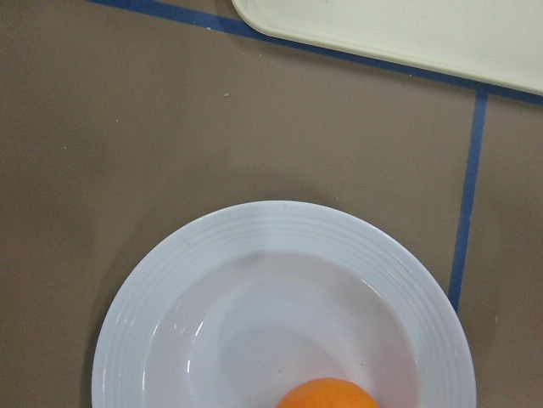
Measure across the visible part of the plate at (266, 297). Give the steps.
Actual size: about 22.7 cm
Opposite edges: (111, 304), (449, 304)
Size in the image = 449 - 111 = 338 px
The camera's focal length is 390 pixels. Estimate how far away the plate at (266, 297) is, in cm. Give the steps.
Distance from the camera = focal length * actual size / size in the image = 390 * 22.7 / 338 = 26.2 cm
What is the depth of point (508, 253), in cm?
31.7
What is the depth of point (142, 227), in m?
0.27
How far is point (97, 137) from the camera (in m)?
0.26
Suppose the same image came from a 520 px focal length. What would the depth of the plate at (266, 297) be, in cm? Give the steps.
Distance from the camera = focal length * actual size / size in the image = 520 * 22.7 / 338 = 34.9 cm
